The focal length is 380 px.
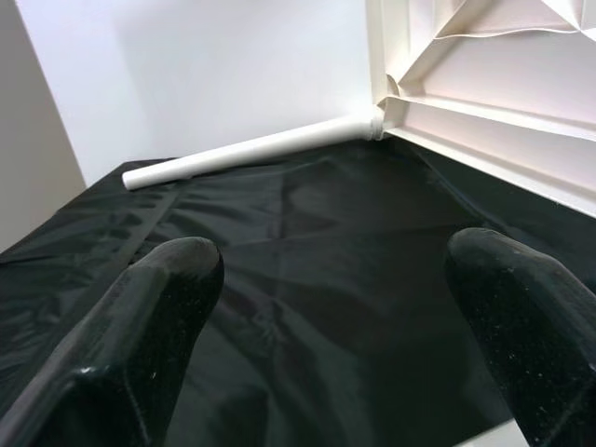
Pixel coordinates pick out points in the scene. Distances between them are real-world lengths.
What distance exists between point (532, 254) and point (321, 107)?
560mm

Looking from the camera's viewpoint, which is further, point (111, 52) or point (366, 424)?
point (111, 52)

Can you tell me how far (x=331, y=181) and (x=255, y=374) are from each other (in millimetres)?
302

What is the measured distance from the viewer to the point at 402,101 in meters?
0.582

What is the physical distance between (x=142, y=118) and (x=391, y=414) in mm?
596

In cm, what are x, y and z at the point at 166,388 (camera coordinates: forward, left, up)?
(6.8, 2.5, -3.0)

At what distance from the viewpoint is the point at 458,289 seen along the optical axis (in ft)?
0.312

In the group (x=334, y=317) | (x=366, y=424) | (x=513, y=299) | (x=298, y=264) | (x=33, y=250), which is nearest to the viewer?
(x=513, y=299)

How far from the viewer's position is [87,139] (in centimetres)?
64.6

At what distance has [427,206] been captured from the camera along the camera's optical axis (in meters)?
0.389

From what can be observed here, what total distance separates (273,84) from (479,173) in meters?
0.333

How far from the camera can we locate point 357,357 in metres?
0.229

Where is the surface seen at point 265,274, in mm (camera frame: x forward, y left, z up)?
(313, 30, -42)

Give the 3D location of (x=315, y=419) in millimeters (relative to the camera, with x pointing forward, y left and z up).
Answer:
(196, -7, -103)

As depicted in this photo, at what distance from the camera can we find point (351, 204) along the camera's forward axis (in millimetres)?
415

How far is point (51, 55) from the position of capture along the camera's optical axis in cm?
58.4

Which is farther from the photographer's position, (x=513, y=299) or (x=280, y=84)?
(x=280, y=84)

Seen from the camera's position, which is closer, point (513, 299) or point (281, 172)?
point (513, 299)

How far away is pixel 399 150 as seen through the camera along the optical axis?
55.5cm

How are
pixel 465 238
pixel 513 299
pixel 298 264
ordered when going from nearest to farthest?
pixel 513 299, pixel 465 238, pixel 298 264

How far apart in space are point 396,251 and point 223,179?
0.293 m

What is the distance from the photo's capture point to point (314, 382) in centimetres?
21.6

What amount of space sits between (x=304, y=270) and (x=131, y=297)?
24.9 centimetres
